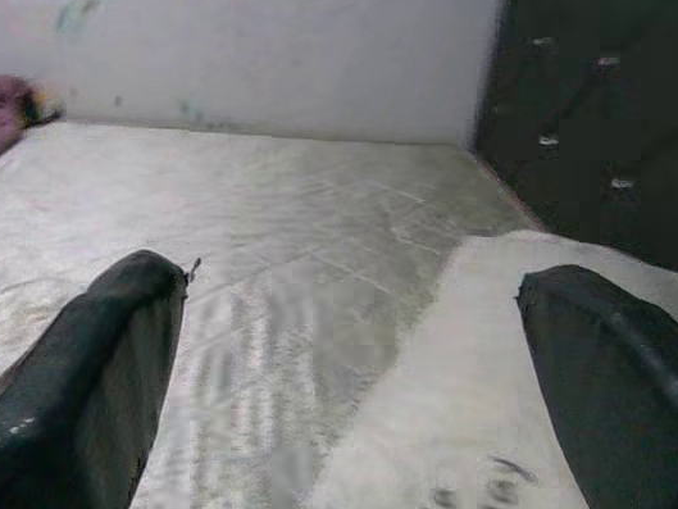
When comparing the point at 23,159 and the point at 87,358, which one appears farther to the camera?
the point at 23,159

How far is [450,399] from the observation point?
479 millimetres

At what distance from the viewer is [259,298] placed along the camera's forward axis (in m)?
0.81

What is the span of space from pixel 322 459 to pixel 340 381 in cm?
12.5

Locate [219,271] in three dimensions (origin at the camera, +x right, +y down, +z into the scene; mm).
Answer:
(-200, 28, 863)

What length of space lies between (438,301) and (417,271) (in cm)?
21.9

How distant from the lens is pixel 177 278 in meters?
0.10

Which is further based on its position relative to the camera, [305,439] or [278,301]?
[278,301]

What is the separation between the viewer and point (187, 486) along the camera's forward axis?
0.52 metres

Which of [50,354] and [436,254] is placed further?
[436,254]

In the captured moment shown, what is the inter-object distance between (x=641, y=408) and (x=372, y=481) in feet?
1.32

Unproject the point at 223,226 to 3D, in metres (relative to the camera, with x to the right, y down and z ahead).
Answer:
(-0.224, -0.054, 1.000)

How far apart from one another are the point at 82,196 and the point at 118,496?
1105 mm

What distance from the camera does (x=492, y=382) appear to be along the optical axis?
489mm

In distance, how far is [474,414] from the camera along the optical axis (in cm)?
45.8

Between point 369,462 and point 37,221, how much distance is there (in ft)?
2.63

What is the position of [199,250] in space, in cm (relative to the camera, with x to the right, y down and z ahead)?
(-24.8, -0.6, 91.1)

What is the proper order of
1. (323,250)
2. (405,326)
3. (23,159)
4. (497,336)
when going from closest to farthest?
(497,336), (405,326), (323,250), (23,159)

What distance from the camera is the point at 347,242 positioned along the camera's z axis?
0.99 m

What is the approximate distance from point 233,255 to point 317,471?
17.92 inches

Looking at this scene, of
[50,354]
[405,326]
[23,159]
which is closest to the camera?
[50,354]

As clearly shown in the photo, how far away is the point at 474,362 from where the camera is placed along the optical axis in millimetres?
519

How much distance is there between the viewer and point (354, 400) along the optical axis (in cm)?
64.8
